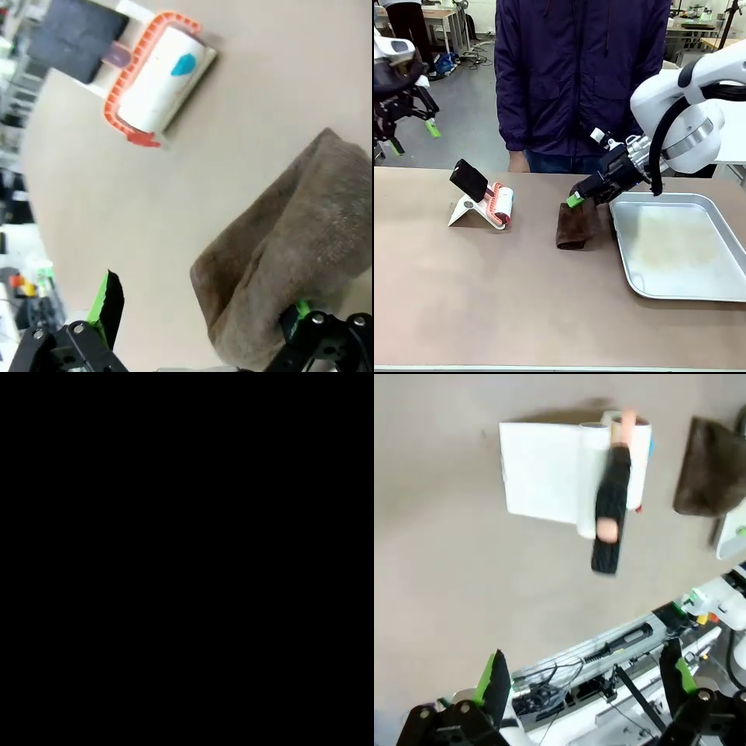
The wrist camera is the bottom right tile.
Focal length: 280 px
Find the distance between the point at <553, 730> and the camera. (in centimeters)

About 91.1 cm

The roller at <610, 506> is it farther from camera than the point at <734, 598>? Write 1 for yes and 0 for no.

0

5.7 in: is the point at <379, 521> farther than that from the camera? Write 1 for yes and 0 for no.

1

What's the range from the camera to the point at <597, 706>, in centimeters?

About 97.2 cm

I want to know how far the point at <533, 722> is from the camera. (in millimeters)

About 894 mm

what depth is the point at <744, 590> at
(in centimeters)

About 193.8 cm

